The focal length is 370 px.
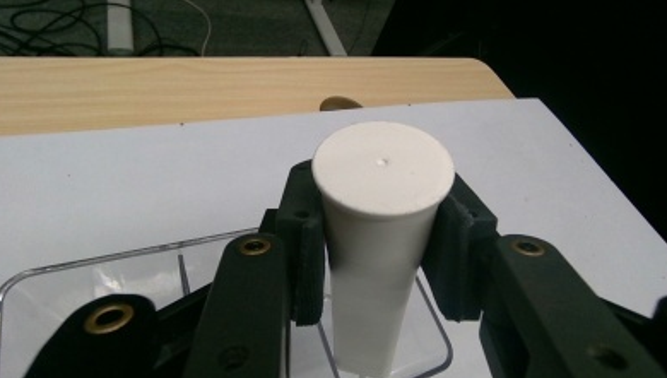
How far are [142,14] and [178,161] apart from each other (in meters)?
1.250

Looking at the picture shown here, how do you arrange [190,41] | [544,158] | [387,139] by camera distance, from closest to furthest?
1. [387,139]
2. [544,158]
3. [190,41]

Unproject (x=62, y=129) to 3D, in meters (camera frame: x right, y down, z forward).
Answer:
(-0.189, -0.042, 0.262)

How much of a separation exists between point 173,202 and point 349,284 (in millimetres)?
169

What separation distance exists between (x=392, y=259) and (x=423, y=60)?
15.99 inches

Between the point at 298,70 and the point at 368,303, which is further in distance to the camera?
the point at 298,70

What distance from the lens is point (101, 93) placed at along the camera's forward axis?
288 mm

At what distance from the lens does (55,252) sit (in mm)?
198

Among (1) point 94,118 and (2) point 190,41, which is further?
(2) point 190,41

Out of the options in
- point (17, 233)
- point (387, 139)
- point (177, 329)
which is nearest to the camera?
point (177, 329)

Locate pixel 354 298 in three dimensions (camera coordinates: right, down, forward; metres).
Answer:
(0.006, 0.031, 0.104)

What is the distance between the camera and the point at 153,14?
1251mm

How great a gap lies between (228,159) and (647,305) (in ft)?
1.140

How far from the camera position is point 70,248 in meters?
0.201

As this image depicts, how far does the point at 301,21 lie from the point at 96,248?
1.452 m

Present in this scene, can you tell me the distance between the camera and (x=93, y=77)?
0.295 metres

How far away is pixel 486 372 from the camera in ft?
0.732

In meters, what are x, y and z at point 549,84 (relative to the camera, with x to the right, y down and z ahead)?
(0.528, -0.255, 0.885)

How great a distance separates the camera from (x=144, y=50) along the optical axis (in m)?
1.148

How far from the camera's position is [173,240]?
21.9cm

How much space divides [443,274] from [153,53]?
4.233 feet

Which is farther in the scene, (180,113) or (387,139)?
(180,113)

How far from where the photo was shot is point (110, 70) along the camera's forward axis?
0.304 meters
